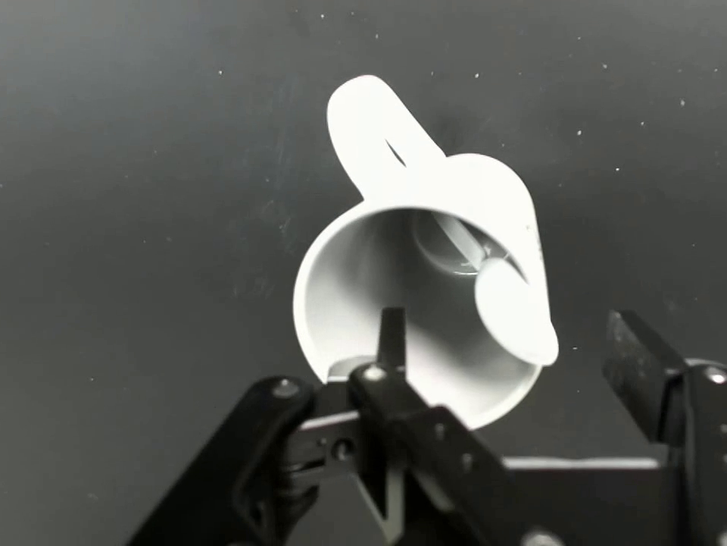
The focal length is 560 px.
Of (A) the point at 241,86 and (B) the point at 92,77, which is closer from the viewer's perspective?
(A) the point at 241,86

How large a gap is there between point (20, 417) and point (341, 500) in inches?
10.74

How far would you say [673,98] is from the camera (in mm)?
246

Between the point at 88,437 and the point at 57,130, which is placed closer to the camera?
the point at 57,130

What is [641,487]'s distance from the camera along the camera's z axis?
8.7cm

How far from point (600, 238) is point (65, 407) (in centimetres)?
41.0

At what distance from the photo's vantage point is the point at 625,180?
265 millimetres

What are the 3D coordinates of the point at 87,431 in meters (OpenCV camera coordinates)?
(-0.215, 0.124, 0.453)

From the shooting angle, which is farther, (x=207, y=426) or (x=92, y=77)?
(x=207, y=426)

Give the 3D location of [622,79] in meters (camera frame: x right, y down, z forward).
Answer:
(0.120, -0.090, 0.250)

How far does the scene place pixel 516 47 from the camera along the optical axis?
258mm

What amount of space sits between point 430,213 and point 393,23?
94mm

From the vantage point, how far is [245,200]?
0.333 metres

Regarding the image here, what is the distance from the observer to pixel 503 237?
164 millimetres

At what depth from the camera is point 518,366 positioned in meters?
0.186

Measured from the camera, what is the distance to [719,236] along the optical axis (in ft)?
0.857

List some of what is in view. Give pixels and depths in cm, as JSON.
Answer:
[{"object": "white spoon", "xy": [512, 311], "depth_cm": 17.5}]

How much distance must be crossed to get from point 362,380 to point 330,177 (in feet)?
0.678
